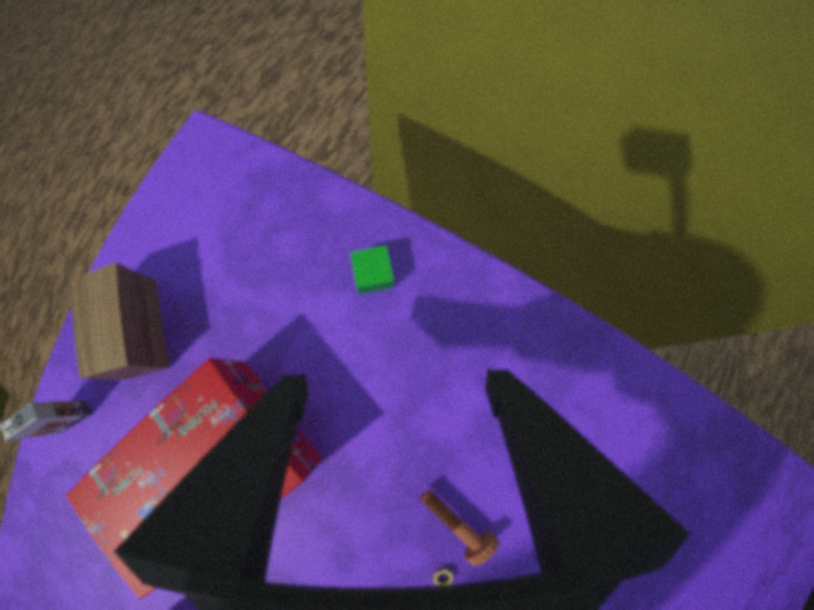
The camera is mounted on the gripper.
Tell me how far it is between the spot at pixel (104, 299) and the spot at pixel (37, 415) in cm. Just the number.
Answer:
7.3
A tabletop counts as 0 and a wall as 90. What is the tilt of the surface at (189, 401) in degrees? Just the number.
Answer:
0
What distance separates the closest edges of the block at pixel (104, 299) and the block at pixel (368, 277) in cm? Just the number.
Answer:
11.2
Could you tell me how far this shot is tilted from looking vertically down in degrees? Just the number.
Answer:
10
